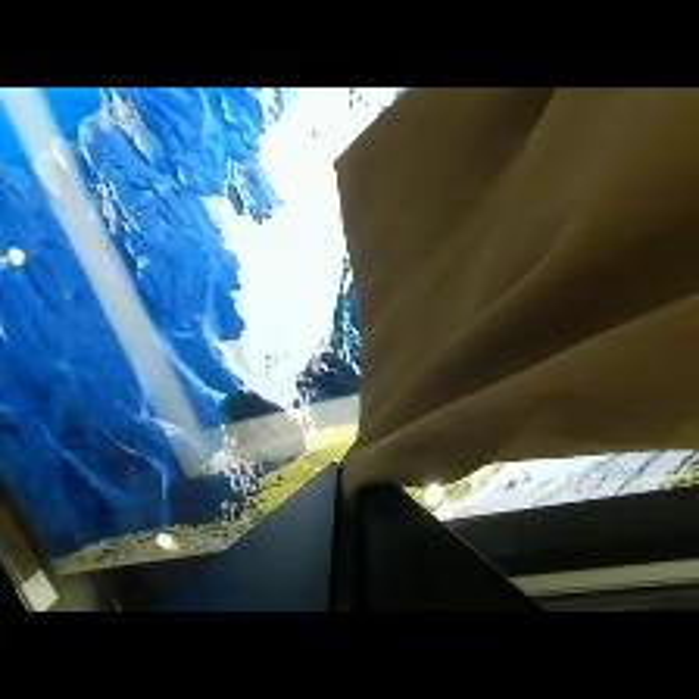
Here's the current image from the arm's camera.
Q1. Okay, the spot at (x=282, y=135) versus the spot at (x=42, y=444): which one's closer to the camera?
A. the spot at (x=42, y=444) B. the spot at (x=282, y=135)
A1. B.

Q2. Let me check the distance from the spot at (x=98, y=254) to the spot at (x=313, y=338).
A. 22.8 centimeters B. 11.3 centimeters
A2. B.

Q3. depth from camera for the spot at (x=182, y=135)
A. 31.7 centimeters B. 19.9 centimeters
A3. A.

Q4. How far back from the lens is the spot at (x=313, y=338)?
A. 33.6 centimeters B. 21.8 centimeters C. 51.9 centimeters
A4. A.

Q5. At what distance from the camera does the spot at (x=98, y=254) appear?
A. 10.8 centimeters B. 5.9 centimeters C. 35.8 centimeters D. 19.7 centimeters
A5. C.

Q6. Please report the distance between the lens and the spot at (x=63, y=235).
A. 56.5 centimeters B. 36.1 centimeters C. 23.0 centimeters
A6. B.

